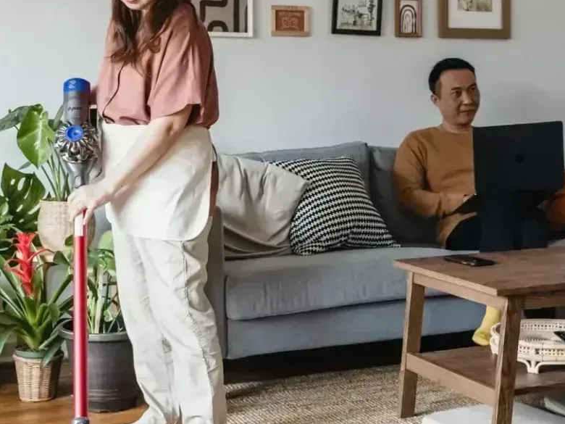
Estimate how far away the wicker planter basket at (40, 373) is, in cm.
324.0
